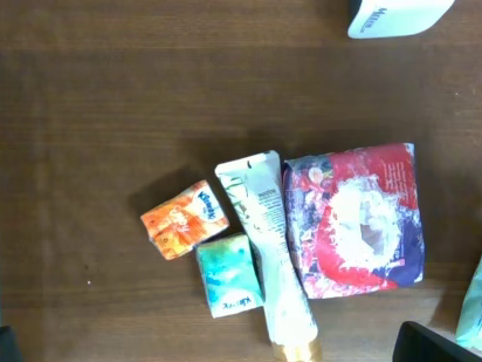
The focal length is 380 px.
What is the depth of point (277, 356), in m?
0.37
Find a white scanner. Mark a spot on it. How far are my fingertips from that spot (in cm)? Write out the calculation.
Where the fingertips would meet: pixel (207, 346), depth ≈ 9.5 cm
White scanner: pixel (385, 18), depth ≈ 36.5 cm
Ahead = object depth - fingertip depth = 36.5 - 9.5 = 27.0 cm
Right of the fingertips ≈ 17.0 cm
Down from the fingertips ≈ -22.1 cm
Total distance = sqrt(ahead^2 + right^2 + down^2) = sqrt(27.0^2 + 17.0^2 + (-22.1)^2) = 38.8 cm
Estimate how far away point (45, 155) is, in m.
0.39
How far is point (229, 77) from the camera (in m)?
0.40
